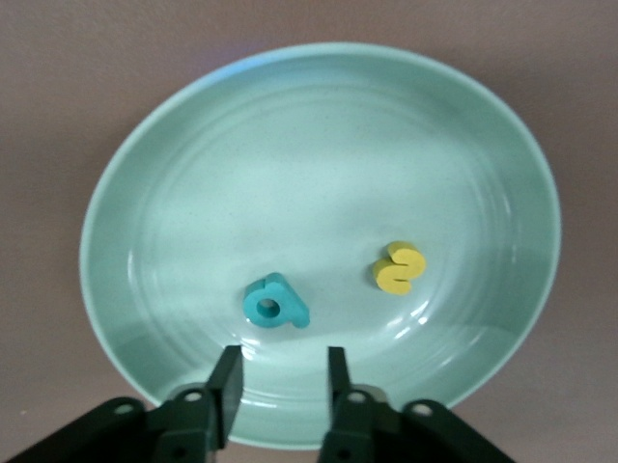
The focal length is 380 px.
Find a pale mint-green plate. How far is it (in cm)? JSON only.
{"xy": [319, 145], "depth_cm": 15.1}
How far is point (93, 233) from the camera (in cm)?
13.5
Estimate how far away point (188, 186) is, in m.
0.15
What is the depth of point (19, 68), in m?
0.13
